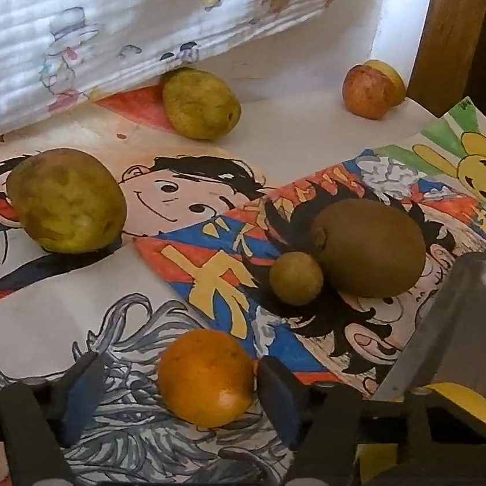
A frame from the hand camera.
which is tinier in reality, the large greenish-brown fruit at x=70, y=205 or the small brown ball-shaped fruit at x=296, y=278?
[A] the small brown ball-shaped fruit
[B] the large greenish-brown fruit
A

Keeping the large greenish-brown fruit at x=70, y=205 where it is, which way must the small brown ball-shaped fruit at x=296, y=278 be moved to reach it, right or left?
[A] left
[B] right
A

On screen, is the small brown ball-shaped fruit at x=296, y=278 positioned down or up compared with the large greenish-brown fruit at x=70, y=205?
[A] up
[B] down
B

